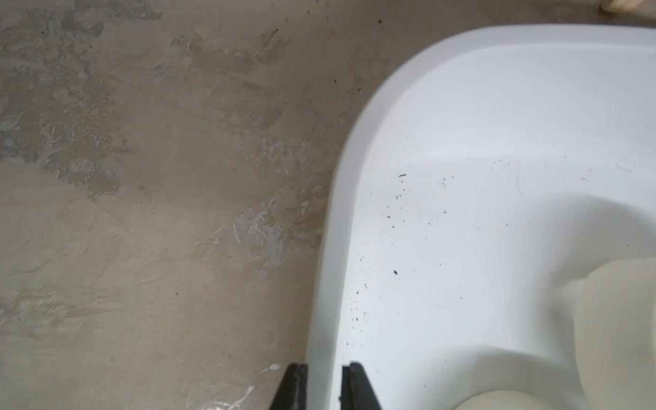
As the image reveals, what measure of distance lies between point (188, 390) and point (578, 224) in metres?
0.262

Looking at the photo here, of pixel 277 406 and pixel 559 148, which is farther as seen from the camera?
pixel 559 148

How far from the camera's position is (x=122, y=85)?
0.627ft

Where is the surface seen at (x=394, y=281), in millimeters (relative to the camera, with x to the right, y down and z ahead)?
(41, 44, 195)

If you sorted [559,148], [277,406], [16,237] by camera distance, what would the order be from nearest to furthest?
1. [277,406]
2. [16,237]
3. [559,148]

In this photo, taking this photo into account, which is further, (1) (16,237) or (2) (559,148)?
(2) (559,148)

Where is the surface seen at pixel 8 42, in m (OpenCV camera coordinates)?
(-0.190, -0.091, 0.187)

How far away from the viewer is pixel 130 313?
0.184m

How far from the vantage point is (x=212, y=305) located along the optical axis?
0.618ft

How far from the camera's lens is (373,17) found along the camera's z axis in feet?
0.680

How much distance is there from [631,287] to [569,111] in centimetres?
9.1

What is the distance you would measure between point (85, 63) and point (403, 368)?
0.851ft

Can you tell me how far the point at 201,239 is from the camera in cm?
19.0

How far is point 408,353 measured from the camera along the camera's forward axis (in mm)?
194

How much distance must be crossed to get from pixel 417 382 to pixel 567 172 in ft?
0.529

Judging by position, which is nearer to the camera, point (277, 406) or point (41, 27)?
point (277, 406)

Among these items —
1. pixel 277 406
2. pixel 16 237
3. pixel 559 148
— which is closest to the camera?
pixel 277 406

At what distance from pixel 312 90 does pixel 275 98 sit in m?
0.023

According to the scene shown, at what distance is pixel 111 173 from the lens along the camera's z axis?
18.8 centimetres

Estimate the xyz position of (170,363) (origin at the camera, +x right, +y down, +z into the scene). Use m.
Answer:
(-0.091, 0.086, 0.184)

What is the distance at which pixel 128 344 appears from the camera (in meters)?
0.183

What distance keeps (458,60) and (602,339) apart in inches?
6.08

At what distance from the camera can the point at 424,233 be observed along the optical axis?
0.198m
